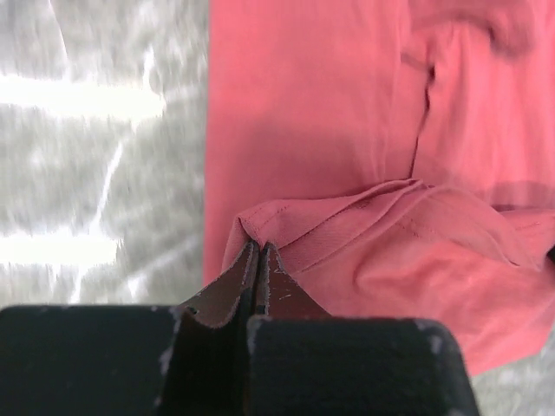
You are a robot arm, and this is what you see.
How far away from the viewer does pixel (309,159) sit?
~183 millimetres.

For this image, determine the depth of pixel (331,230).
~173 millimetres.

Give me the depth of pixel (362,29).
~180 millimetres.

